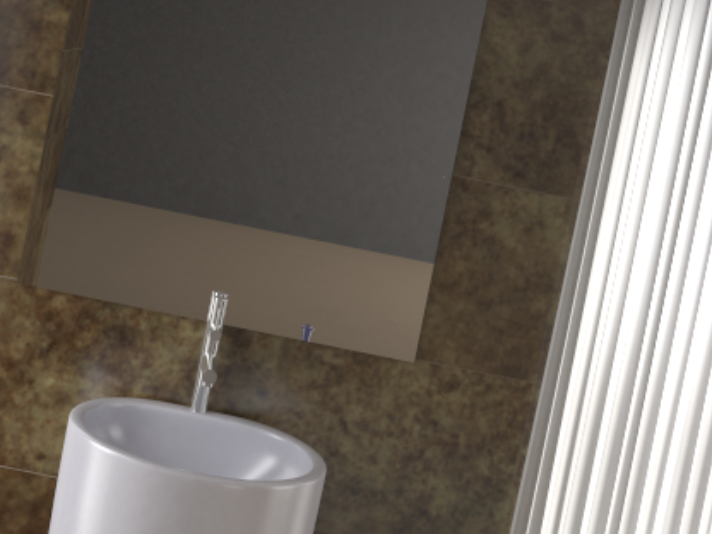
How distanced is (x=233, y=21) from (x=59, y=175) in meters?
0.44

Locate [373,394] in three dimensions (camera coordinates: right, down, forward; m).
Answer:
(0.03, 0.24, 2.90)

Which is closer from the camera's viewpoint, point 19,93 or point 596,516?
point 19,93

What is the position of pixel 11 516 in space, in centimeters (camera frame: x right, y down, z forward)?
(-66, 47, 286)

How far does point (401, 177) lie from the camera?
9.29ft

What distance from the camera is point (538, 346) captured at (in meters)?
2.92

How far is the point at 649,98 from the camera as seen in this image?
2.86 m

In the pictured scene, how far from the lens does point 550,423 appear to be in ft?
9.62

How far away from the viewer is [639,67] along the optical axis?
9.29 ft

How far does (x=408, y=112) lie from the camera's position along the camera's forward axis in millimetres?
2813

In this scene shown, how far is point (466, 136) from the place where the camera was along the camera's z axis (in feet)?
9.32

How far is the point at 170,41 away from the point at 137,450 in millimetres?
762

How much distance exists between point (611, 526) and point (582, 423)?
0.64ft

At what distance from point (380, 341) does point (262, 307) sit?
232 mm

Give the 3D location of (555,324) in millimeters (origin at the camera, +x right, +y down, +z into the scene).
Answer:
(367, 100, 2883)

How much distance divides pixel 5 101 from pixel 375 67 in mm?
704

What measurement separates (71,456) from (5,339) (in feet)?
1.21

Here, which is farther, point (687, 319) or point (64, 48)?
point (687, 319)

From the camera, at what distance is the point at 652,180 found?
2881 millimetres

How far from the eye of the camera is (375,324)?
2.87 metres
